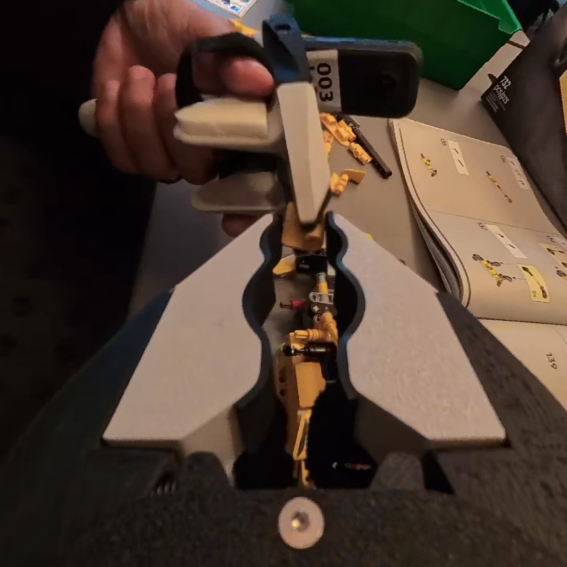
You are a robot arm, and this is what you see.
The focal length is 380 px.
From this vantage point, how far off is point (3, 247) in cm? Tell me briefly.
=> 21.2 centimetres.
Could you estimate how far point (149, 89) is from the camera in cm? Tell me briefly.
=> Approximately 19.3 centimetres.
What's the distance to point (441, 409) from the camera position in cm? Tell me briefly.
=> Approximately 6.8 centimetres.
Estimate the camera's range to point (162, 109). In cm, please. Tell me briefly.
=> Roughly 18.5 centimetres.
